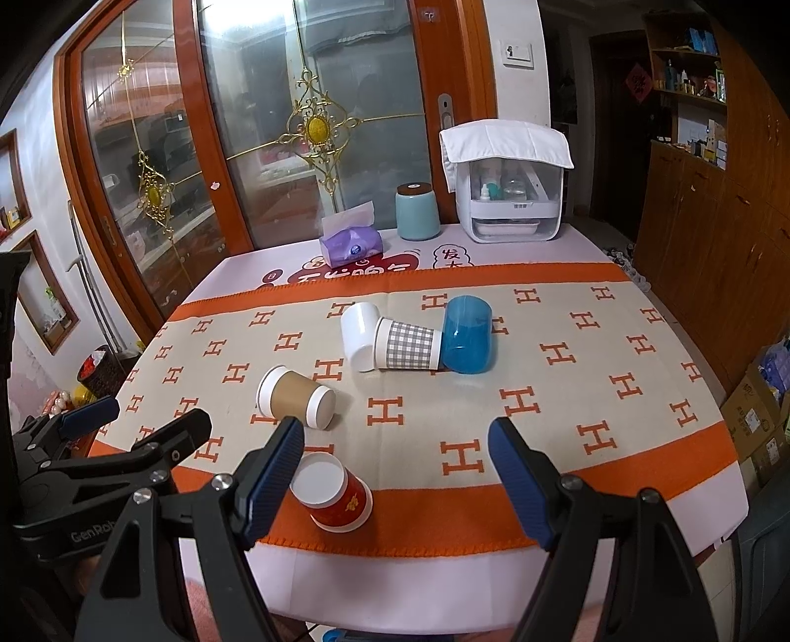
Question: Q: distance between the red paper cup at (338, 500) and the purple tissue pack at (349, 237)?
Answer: 22.9 inches

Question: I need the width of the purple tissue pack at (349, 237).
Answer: 5.2 inches

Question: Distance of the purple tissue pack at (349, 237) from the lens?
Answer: 26.4 inches

